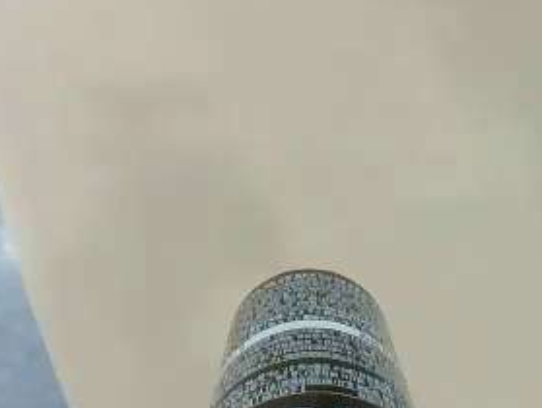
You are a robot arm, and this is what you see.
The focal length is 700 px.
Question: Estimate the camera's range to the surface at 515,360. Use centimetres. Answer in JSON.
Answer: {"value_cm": 51.7}

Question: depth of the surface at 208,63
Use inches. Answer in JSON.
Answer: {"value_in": 20.1}

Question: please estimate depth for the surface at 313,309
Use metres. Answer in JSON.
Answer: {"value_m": 0.200}

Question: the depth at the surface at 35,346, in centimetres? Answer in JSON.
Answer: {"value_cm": 151.9}

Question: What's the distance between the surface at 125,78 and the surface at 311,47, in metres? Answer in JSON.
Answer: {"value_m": 0.141}

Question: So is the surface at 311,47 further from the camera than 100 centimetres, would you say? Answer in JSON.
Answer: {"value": false}

